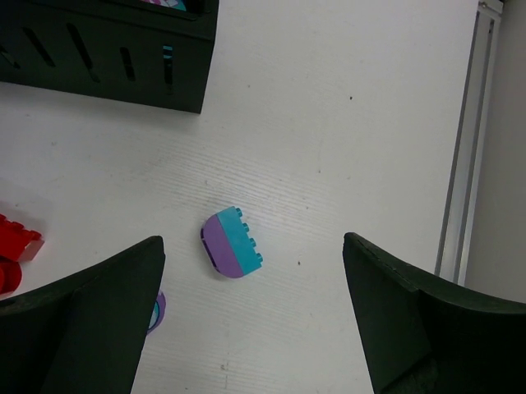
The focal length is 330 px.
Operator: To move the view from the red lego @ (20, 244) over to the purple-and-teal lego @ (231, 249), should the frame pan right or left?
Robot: right
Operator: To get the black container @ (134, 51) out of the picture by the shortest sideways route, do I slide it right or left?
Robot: left
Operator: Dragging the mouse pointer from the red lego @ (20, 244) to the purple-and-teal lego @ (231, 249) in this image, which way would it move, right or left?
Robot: right
